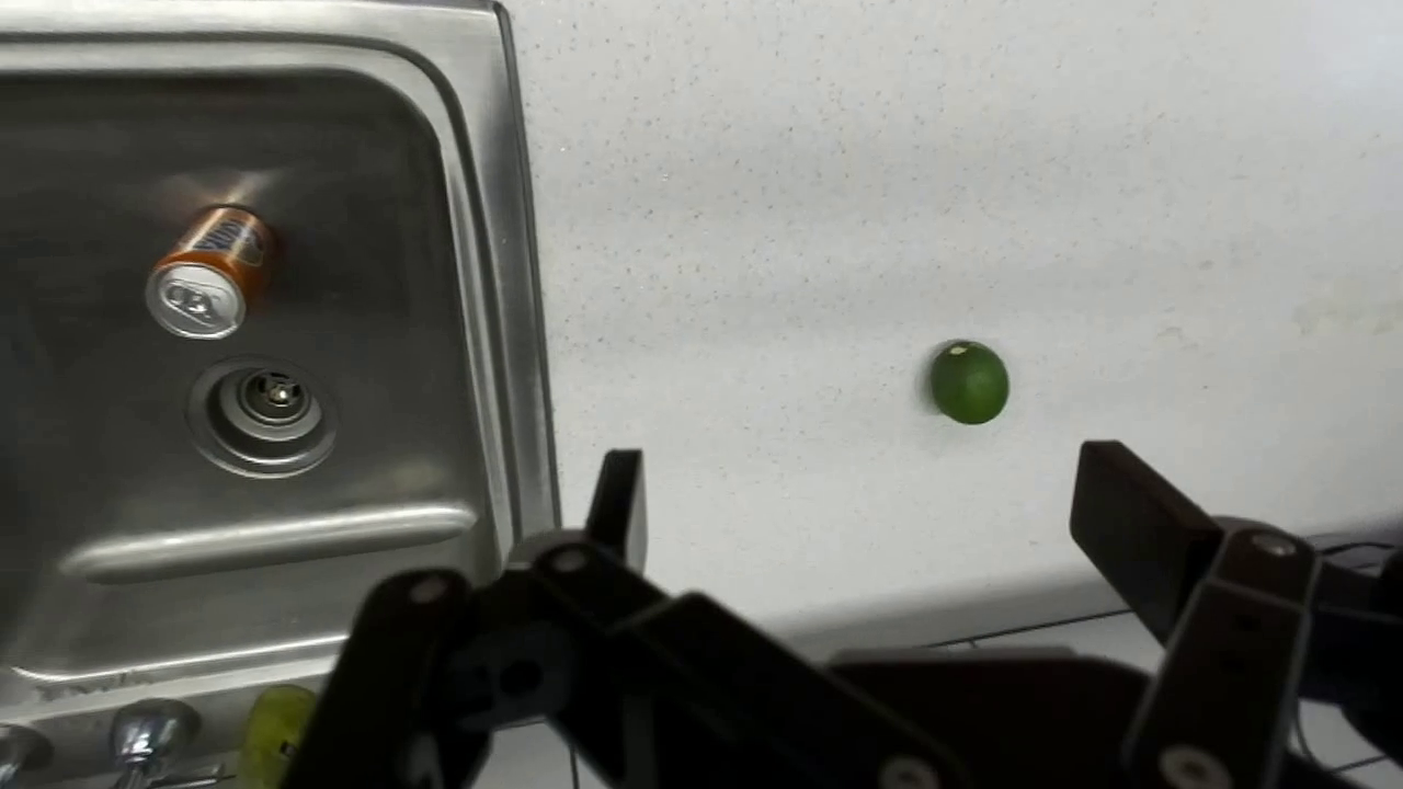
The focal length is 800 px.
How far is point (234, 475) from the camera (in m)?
0.678
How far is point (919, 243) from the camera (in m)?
0.574
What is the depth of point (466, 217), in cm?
49.1
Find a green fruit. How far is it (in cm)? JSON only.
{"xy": [971, 381], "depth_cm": 59.4}
